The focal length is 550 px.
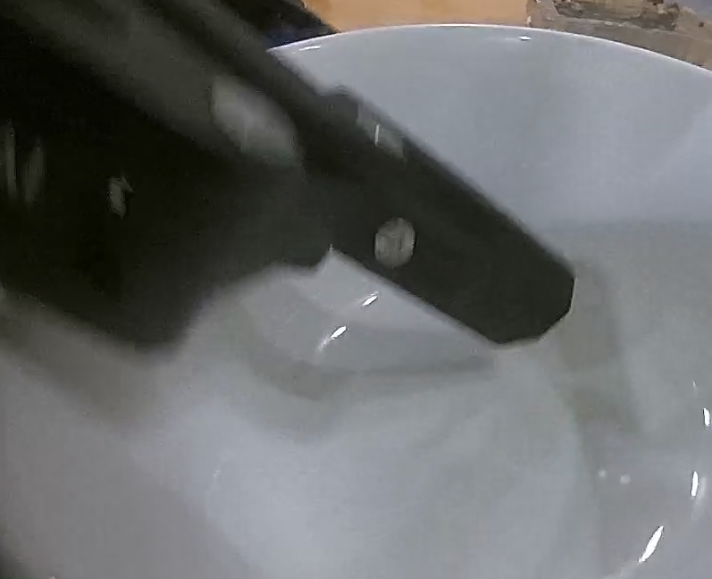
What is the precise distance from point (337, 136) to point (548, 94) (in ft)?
0.180

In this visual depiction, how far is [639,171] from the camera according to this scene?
0.093m

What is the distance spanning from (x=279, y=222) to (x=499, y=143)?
2.39 inches

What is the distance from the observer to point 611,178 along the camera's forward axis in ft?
0.319

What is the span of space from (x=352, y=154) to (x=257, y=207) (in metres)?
0.014

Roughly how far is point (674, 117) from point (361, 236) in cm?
6.2

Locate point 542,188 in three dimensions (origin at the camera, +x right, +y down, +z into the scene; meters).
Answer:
(0.036, -0.021, 0.105)

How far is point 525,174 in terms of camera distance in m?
0.104

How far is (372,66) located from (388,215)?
4.5cm

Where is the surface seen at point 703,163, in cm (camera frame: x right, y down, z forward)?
(6.0, -2.5, 8.2)

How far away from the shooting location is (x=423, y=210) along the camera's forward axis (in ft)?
0.221

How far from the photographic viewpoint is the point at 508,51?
94 mm

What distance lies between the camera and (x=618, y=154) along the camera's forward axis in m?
0.094

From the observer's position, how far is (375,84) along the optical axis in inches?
3.89

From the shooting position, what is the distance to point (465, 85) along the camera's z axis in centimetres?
9.9

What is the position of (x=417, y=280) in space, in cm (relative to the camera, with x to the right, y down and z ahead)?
(0.8, -0.1, 7.4)

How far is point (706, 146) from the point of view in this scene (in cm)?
8.1
